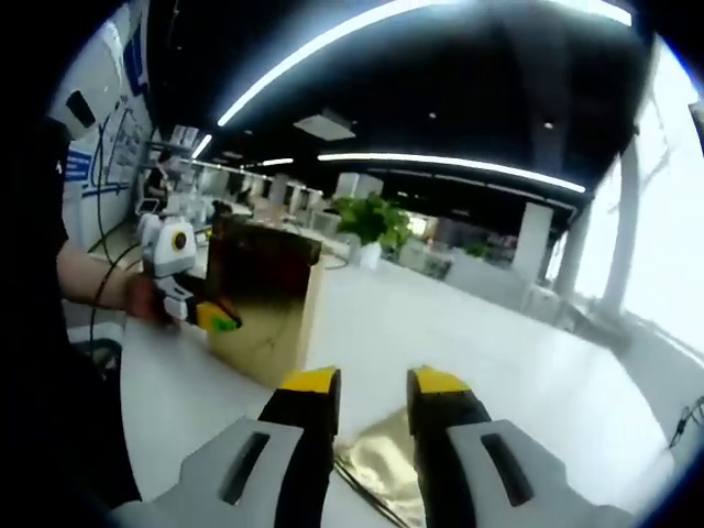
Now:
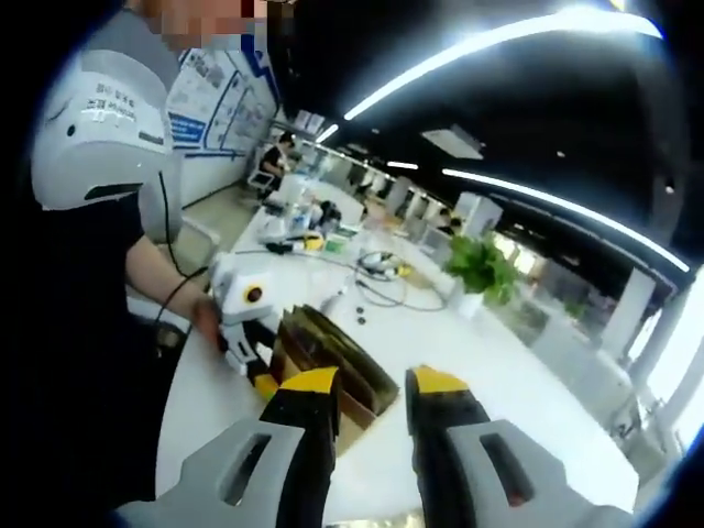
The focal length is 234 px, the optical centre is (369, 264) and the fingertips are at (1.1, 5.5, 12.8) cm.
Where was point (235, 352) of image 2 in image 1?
[173, 295]
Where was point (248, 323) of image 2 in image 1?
[177, 275]
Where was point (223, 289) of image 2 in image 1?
[152, 246]
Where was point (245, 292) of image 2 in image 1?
[173, 237]
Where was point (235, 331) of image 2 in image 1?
[169, 282]
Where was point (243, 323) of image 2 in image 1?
[173, 276]
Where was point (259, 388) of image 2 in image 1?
[201, 318]
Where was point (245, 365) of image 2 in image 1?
[184, 303]
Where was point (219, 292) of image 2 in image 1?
[148, 249]
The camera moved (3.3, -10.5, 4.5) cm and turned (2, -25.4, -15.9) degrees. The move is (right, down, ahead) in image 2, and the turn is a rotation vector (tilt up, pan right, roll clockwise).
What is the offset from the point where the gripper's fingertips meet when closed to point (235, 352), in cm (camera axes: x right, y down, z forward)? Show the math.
Same point in image 1: (173, 295)
Lens distortion: too large to triangulate
Estimated depth: about 22.0 cm
Right of the camera: about -15.2 cm
Down from the camera: about 10.1 cm
Offset = (right, down, depth) - fingertips = (-15.2, 10.1, 22.0) - (1.1, 5.5, 12.8) = (-16.3, 4.6, 9.2) cm
Is that point where the fingertips would close? no
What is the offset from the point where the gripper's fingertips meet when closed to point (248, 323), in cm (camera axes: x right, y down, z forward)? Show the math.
Same point in image 1: (177, 275)
Lens distortion: too large to triangulate
Estimated depth: about 26.6 cm
Right of the camera: about -15.8 cm
Down from the camera: about 7.8 cm
Offset = (right, down, depth) - fingertips = (-15.8, 7.8, 26.6) - (1.1, 5.5, 12.8) = (-16.9, 2.3, 13.8) cm
Is that point where the fingertips would close? no
